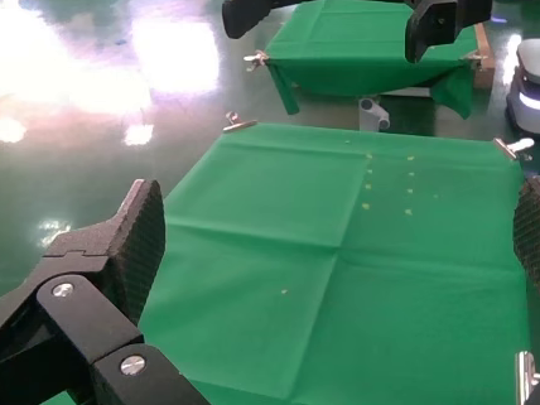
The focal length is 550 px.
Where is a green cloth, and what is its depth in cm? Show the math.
Pixel: (336, 47)
Endpoints: (267, 54), (463, 58)
Size in pixels = √((463 − 267)² + (58 − 54)²) = 196 px
Real size ≈ 51.7 cm
Distance = focal length × real size ÷ size in pixels = 550 × 51.7 ÷ 196 = 145.1 cm
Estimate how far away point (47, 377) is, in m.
0.104
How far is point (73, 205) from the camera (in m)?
1.947
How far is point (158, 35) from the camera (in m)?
3.329
